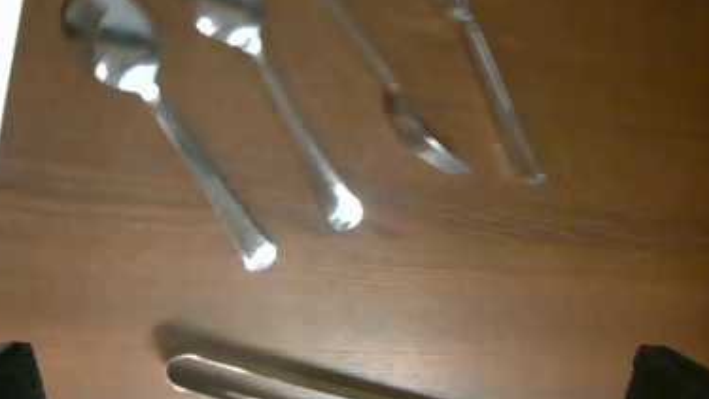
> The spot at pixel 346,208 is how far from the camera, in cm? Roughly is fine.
It's roughly 39 centimetres from the lens.
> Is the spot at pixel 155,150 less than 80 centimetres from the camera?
Yes
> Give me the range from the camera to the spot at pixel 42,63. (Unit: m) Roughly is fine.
The camera is 0.32 metres from the spot at pixel 42,63.
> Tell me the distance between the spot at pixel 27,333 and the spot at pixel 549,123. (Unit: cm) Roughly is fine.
Somewhere around 35 centimetres.
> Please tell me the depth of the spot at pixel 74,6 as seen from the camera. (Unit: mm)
It's roughly 323 millimetres from the lens.
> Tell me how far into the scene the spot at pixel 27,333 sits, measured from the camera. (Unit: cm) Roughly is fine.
About 33 centimetres from the camera.
